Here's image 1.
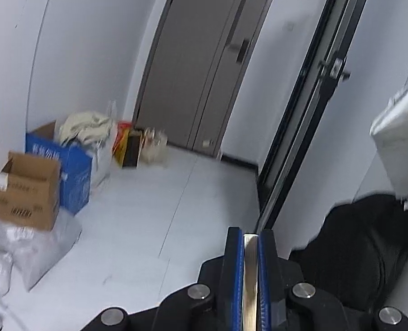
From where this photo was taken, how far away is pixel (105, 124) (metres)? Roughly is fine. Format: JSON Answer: {"result_m": 1.3}
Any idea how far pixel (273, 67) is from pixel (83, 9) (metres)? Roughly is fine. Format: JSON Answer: {"result_m": 1.6}
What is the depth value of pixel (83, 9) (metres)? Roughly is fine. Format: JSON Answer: {"result_m": 1.2}
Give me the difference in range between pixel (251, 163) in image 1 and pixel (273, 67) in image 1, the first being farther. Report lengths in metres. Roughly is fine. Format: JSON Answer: {"result_m": 0.3}
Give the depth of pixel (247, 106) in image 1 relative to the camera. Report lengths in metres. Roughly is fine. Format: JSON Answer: {"result_m": 2.4}
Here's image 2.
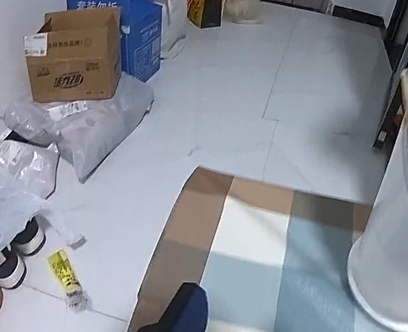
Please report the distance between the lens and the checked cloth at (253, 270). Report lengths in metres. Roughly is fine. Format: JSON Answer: {"result_m": 0.3}
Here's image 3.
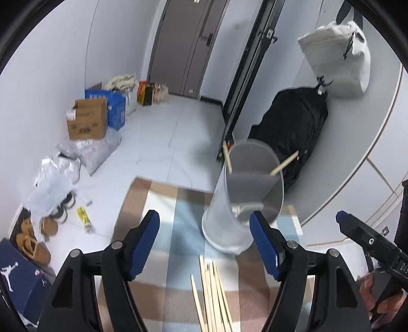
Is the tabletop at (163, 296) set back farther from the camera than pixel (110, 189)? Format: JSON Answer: {"result": false}
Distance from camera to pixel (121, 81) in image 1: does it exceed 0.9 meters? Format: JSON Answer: {"result": true}
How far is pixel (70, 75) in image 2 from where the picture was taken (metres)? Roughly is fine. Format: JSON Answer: {"result_m": 1.0}
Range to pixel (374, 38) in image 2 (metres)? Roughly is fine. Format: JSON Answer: {"result_m": 2.0}
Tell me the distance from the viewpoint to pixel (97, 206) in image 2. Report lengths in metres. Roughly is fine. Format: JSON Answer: {"result_m": 0.9}
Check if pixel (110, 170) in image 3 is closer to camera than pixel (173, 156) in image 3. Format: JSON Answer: {"result": true}
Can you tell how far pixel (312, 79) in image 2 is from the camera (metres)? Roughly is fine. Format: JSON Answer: {"result_m": 1.5}
